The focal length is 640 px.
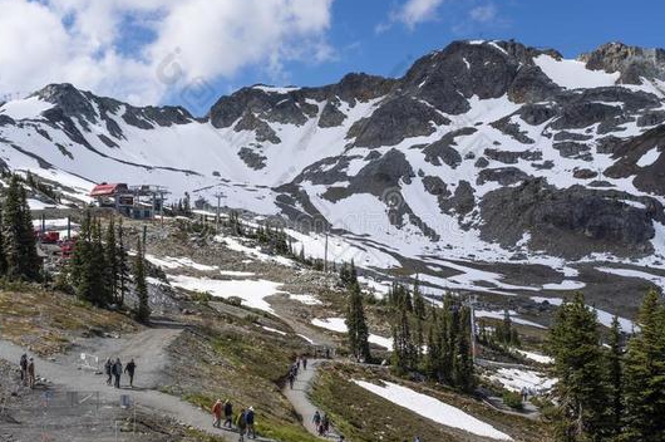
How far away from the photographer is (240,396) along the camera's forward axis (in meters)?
40.7

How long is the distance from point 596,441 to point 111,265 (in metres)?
54.9

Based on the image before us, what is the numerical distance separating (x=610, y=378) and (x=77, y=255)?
54.6 meters

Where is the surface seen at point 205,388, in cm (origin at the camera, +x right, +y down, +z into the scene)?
(-769, 1011, 3882)

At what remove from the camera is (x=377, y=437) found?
4324cm

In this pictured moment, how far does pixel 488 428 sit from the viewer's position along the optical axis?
5911cm

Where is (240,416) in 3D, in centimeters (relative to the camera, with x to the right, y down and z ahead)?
(-423, 894, 2949)

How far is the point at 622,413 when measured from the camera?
4318 centimetres

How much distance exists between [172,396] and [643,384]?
29.1 meters

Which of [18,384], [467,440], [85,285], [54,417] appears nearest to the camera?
[54,417]

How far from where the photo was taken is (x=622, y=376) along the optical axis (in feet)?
142

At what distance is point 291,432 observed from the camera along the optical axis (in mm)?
33903

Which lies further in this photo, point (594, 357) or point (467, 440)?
point (467, 440)

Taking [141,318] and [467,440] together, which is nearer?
[467,440]

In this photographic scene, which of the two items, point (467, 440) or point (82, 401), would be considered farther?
point (467, 440)

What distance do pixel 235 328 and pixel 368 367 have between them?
16824 mm

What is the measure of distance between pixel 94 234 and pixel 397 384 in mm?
37113

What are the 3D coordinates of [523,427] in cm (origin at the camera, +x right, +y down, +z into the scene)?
(1956, 2111, 6626)

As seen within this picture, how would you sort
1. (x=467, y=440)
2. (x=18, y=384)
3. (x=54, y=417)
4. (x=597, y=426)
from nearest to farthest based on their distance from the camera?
(x=54, y=417) < (x=18, y=384) < (x=597, y=426) < (x=467, y=440)

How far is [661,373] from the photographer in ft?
135

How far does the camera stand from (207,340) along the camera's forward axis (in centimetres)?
5884

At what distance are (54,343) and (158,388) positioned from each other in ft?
43.8

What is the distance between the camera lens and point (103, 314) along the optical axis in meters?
62.6
